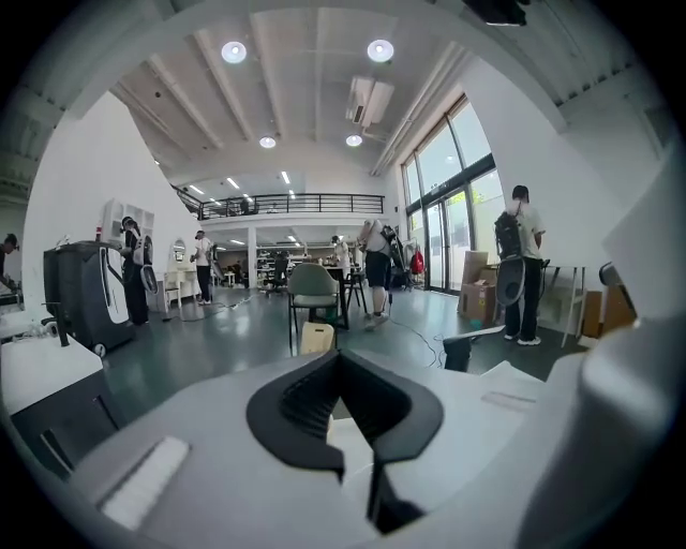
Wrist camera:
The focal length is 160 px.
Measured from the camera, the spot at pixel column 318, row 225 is 6065 mm away.
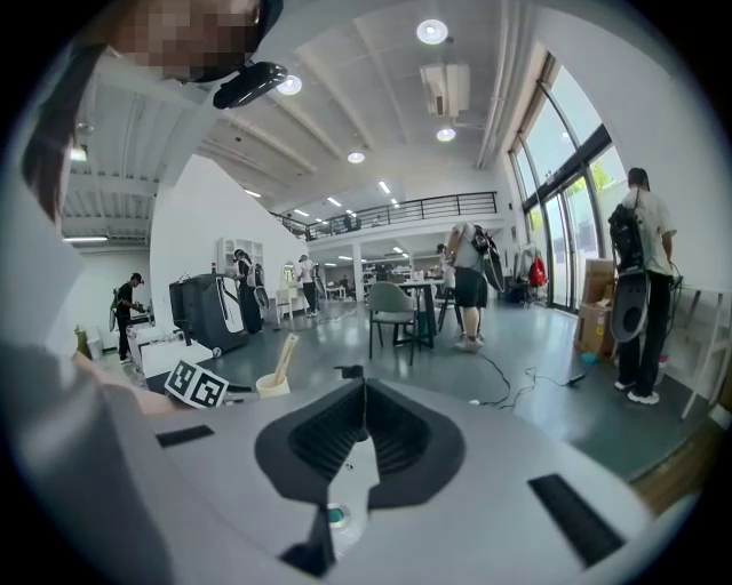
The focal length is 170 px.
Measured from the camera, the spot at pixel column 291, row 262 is 4561 mm away.
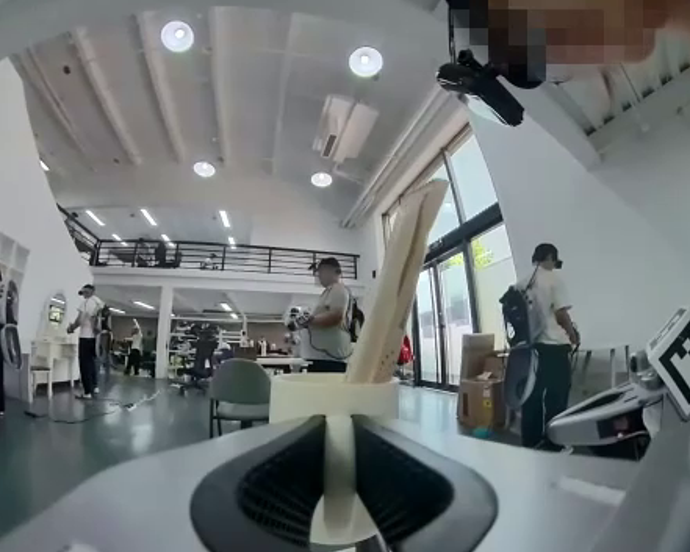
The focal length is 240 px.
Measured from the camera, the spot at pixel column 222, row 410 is 1297 mm away.
